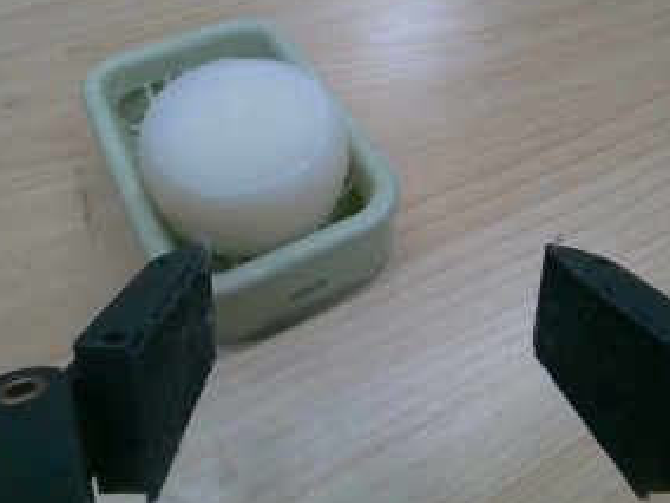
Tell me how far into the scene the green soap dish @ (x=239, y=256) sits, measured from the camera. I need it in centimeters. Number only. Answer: 15.8
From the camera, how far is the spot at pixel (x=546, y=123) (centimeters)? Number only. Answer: 23.3
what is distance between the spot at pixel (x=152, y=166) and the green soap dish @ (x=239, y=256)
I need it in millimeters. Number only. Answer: 37
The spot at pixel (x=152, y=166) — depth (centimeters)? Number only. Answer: 15.1
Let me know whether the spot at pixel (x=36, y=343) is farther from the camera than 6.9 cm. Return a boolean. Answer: True
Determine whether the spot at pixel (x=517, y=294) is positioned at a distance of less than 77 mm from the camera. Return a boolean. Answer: False
